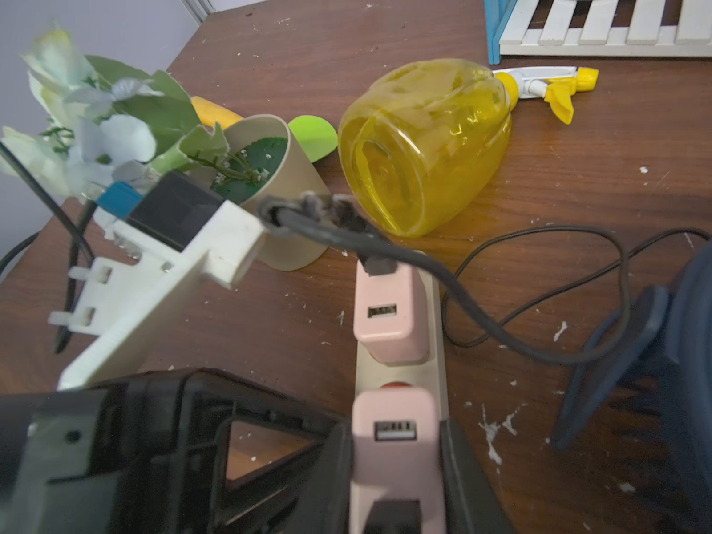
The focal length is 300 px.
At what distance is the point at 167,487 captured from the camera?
0.099 meters

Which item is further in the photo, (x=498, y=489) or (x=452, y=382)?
(x=452, y=382)

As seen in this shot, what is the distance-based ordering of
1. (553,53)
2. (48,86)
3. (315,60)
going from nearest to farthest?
1. (48,86)
2. (553,53)
3. (315,60)

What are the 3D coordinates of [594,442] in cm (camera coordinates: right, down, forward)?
(11.6, 7.9, 13.2)

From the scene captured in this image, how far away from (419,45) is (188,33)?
0.511 m

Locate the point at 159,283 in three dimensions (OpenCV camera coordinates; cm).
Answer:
(-7.5, 0.6, 12.4)

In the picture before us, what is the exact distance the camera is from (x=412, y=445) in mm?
71

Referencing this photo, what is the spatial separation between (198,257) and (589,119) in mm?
264

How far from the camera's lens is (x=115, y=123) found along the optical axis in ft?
0.497

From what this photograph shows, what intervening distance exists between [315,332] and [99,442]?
0.446 feet

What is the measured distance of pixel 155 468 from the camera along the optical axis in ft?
0.329

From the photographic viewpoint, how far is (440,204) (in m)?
0.161

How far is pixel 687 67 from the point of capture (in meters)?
0.188

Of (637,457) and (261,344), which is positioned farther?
(261,344)

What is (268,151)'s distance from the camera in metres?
0.230

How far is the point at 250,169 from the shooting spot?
0.737 feet

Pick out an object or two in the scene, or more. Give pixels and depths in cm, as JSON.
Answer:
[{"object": "held adapter", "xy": [393, 416], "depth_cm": 7.4}]

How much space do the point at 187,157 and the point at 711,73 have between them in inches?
13.27
